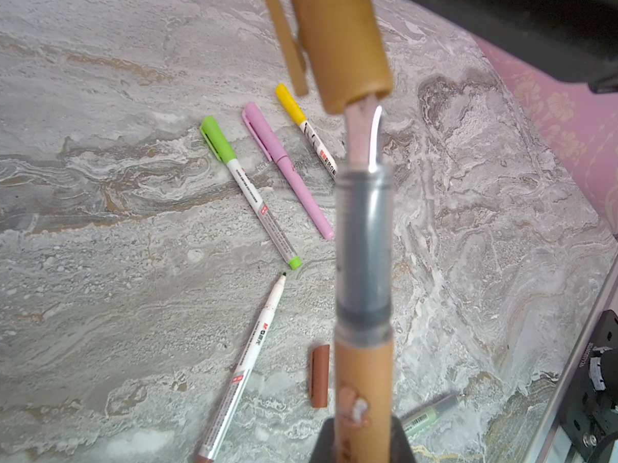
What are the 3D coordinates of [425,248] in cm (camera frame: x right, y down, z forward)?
(12.5, 1.7, 35.1)

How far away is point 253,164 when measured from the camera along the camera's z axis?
0.319 m

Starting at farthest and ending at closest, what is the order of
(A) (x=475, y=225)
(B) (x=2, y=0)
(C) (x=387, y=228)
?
(A) (x=475, y=225)
(B) (x=2, y=0)
(C) (x=387, y=228)

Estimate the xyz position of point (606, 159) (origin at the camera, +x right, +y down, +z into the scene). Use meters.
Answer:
(0.512, -0.118, 0.519)

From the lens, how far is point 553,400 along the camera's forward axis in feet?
1.094

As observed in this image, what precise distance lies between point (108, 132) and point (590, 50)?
307mm

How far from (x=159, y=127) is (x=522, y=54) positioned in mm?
289

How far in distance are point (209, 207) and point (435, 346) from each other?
0.232 meters

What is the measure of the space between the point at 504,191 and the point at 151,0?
445mm

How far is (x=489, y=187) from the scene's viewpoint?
1.410 feet

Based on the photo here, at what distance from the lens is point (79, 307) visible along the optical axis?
238 mm

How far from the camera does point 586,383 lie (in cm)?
34.5

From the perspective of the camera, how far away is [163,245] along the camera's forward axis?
268 mm

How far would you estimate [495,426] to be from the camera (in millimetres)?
299

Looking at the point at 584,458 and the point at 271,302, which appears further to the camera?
the point at 584,458

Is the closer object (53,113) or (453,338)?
(53,113)

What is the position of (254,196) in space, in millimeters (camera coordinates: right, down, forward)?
(-42, -26, 295)

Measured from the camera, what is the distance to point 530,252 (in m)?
0.410

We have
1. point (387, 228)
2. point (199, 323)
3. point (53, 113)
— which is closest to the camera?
point (387, 228)

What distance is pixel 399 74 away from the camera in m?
0.449

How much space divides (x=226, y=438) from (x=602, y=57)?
0.260 m

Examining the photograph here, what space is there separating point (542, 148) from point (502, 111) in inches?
3.60
